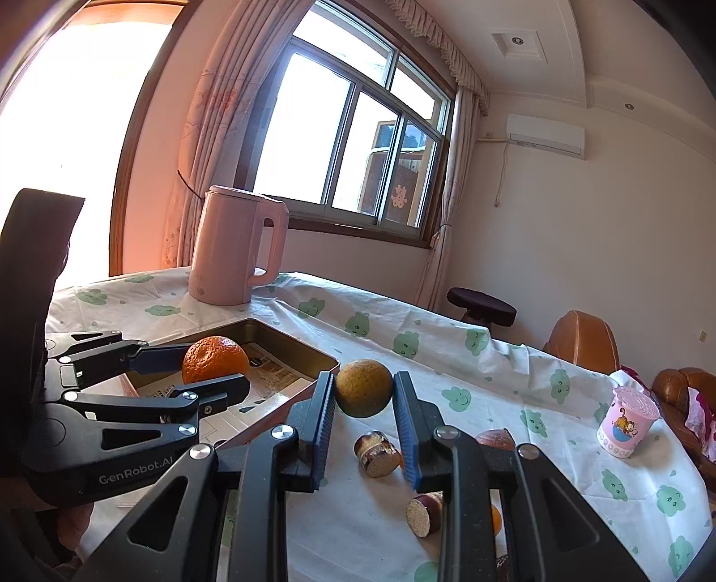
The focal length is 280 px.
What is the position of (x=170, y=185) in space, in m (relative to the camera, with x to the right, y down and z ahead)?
(-0.750, -0.484, 0.810)

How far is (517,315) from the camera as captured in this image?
2195 mm

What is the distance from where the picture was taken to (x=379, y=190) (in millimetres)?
1875

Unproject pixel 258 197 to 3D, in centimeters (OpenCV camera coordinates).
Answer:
(-18.3, -19.8, 44.0)

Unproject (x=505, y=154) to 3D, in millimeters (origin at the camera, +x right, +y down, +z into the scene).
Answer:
(1385, -1485, 2077)

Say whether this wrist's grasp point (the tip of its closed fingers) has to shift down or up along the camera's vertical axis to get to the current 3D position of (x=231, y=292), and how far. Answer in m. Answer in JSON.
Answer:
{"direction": "up", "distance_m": 0.066}

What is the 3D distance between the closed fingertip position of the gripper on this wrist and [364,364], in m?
0.02

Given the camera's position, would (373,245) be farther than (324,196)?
Yes

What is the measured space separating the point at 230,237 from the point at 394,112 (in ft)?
6.07

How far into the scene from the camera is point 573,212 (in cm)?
174.4

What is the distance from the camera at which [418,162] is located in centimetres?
210.8

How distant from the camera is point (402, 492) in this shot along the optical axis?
193 mm

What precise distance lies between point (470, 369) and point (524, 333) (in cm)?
218.5

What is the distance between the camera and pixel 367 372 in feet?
0.37

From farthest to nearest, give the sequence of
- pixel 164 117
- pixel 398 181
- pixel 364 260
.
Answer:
1. pixel 398 181
2. pixel 364 260
3. pixel 164 117

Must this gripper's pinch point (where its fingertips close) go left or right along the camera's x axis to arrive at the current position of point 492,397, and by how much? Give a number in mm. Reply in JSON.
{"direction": "right", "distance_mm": 197}

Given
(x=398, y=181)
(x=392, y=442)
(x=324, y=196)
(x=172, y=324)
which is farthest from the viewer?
(x=398, y=181)

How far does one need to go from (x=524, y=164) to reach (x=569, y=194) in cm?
51.9

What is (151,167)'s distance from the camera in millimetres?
725

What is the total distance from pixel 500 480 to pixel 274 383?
28.0cm

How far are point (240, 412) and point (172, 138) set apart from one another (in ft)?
3.59

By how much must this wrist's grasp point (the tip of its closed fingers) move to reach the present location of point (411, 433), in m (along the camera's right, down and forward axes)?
(0.015, 0.003, -0.050)

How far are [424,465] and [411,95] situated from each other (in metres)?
2.54

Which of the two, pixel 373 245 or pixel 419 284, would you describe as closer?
pixel 373 245

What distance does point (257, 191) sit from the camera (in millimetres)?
1224

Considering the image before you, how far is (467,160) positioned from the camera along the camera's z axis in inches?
83.40

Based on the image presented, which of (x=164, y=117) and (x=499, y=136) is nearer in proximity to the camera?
(x=164, y=117)
